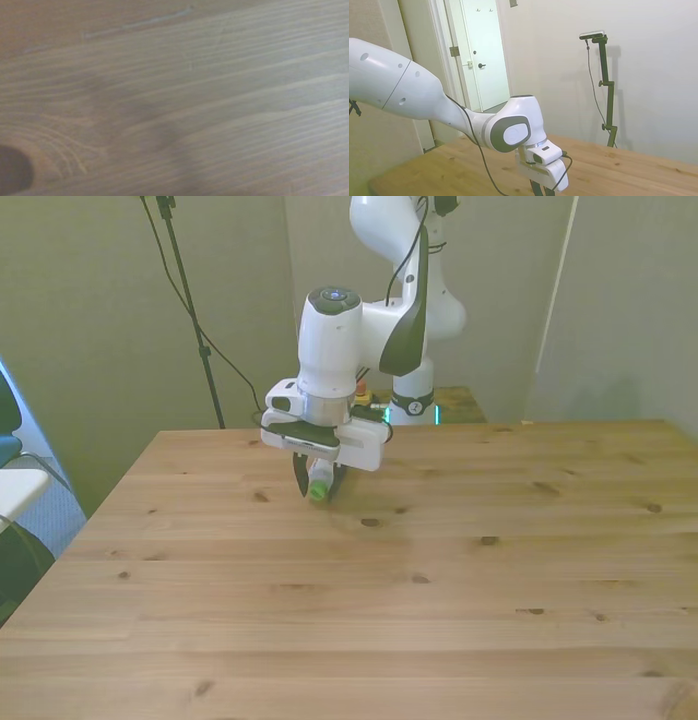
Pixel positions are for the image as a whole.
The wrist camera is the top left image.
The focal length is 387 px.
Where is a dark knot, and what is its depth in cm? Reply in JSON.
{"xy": [12, 169], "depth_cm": 14.2}
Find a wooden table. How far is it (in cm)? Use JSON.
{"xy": [240, 71], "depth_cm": 15.7}
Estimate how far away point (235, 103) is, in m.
0.16
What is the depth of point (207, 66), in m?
0.15
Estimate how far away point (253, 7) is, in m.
0.16
